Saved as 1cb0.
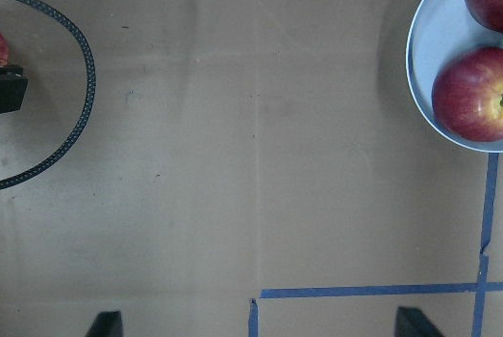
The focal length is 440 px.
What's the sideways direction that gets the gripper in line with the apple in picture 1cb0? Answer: right
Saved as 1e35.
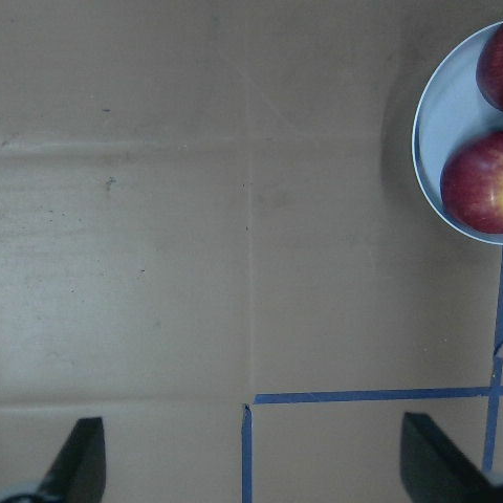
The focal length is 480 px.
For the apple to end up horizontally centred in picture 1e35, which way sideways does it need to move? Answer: left
